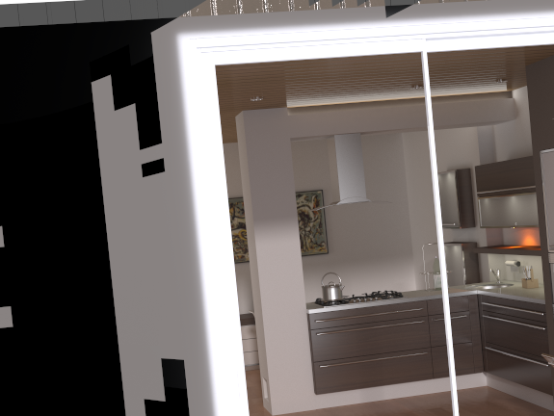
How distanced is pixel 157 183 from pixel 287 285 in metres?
3.78

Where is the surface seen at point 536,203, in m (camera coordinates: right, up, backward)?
(2.15, 0.03, -7.19)

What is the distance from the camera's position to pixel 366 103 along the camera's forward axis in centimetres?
778

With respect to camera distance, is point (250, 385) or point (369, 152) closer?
point (250, 385)

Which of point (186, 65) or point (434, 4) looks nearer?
point (186, 65)

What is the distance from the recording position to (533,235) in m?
7.89

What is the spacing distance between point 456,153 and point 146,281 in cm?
577

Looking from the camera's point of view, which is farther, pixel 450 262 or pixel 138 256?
pixel 450 262

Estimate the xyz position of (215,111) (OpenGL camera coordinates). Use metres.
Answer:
(-0.29, 0.45, -4.01)

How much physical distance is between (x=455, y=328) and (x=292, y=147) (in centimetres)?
367

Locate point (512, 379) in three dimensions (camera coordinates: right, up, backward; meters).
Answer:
(2.01, -1.47, -7.30)

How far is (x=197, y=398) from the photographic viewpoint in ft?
12.8

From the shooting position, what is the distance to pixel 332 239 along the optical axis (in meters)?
10.7

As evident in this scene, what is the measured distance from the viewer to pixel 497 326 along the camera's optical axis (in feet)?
24.6

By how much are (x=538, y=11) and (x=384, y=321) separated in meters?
3.88

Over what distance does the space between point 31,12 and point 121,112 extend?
1.93ft

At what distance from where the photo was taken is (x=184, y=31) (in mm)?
3958

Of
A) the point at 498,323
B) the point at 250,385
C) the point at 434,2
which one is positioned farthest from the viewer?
the point at 250,385

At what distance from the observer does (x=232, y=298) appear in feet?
13.1

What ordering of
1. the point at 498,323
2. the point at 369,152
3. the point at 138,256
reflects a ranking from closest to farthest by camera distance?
the point at 138,256, the point at 498,323, the point at 369,152

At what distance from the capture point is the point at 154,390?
3878 mm

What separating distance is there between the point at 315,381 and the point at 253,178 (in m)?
1.87

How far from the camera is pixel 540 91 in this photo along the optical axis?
6423 mm
